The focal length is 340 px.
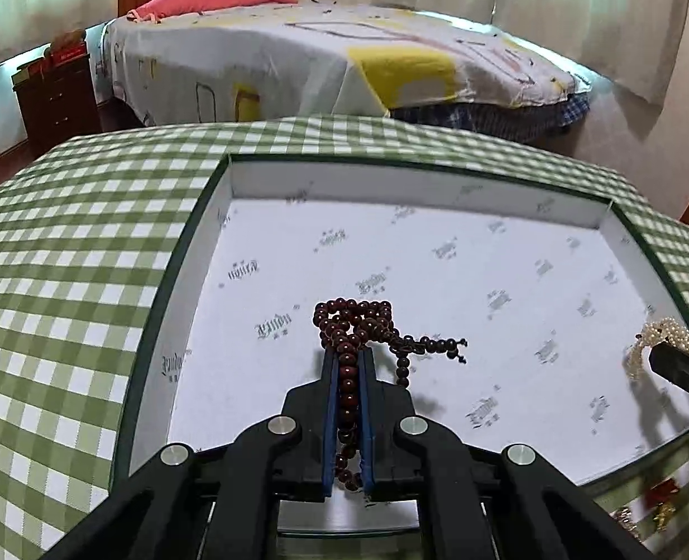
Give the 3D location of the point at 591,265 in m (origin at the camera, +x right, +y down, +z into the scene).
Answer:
(0.197, -0.011, 0.224)

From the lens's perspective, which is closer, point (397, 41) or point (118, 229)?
point (118, 229)

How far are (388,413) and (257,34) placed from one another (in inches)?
22.44

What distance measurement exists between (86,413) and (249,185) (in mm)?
177

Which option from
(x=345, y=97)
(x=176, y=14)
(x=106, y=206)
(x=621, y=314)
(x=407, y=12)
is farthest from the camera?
(x=407, y=12)

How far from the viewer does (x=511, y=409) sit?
14.4 centimetres

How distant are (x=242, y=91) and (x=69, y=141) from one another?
0.303 m

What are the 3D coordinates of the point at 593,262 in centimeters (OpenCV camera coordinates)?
(20.2, -1.3, 22.6)

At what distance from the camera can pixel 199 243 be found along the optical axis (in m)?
0.174

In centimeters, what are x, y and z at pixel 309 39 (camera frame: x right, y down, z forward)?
(-5.1, -33.6, 39.5)

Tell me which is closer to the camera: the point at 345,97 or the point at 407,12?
the point at 345,97

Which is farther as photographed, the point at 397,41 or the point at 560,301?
the point at 397,41

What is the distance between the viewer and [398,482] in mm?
64

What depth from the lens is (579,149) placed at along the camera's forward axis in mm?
1284

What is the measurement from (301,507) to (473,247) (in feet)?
0.614

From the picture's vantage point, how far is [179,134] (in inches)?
11.70

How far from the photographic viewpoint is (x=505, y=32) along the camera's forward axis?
1.193 m

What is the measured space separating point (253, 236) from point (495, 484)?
18.6 centimetres

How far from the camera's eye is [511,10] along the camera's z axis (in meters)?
1.099

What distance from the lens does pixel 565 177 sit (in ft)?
1.234

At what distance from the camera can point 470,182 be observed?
0.772ft

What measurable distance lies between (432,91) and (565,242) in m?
0.334

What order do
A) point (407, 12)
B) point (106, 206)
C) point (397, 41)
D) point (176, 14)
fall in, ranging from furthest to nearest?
point (407, 12), point (176, 14), point (397, 41), point (106, 206)
